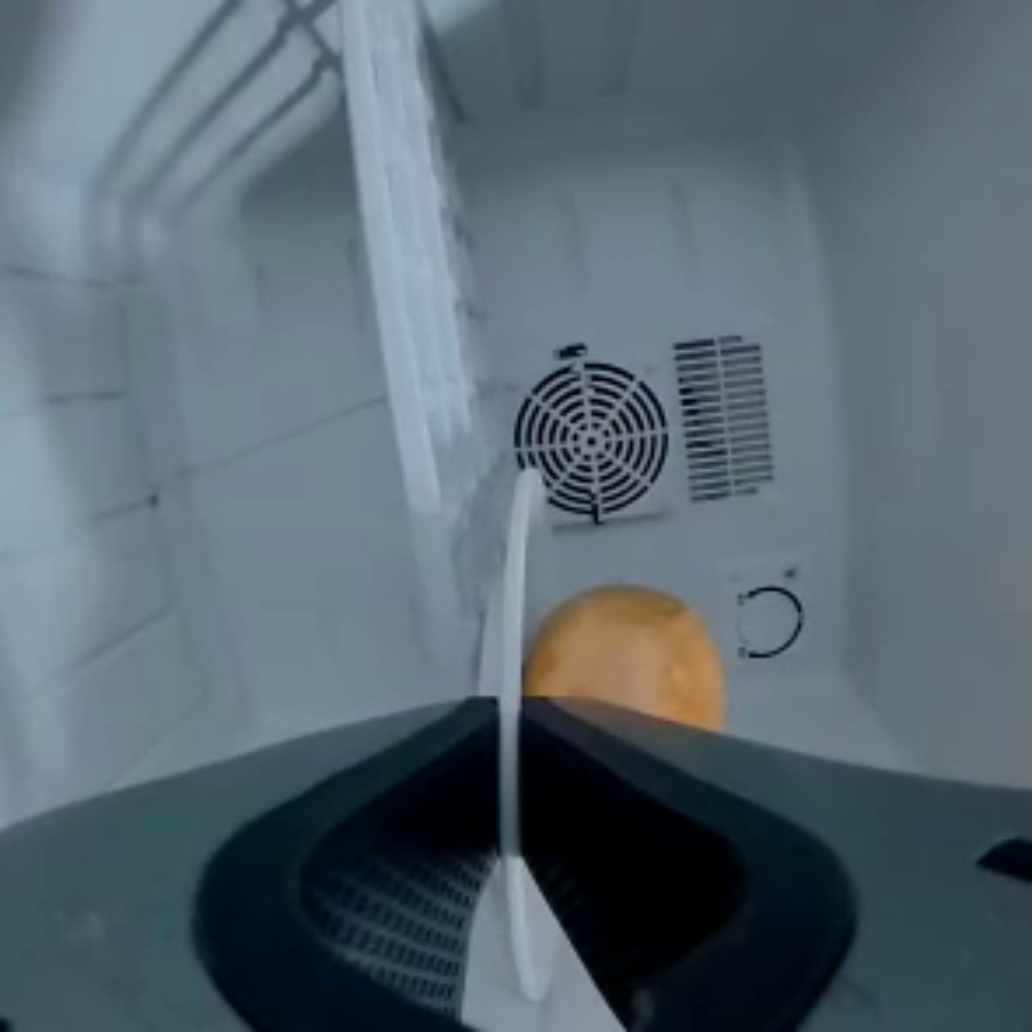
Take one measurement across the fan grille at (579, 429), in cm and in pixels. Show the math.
True size ≈ 8.1 cm
Edges: (532, 393), (652, 485)
Apparent size = √((652 − 532)² + (485 − 393)²) = 151 px
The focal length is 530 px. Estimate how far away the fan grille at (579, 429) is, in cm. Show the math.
Distance = focal length × true size / apparent size = 530 × 8.1 / 151 = 28.4 cm
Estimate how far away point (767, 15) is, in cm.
15.2
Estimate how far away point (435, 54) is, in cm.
17.3
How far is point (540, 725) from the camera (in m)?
0.095
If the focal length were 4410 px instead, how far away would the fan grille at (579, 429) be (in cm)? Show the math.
Distance = focal length × true size / apparent size = 4410 × 8.1 / 151 = 236.6 cm
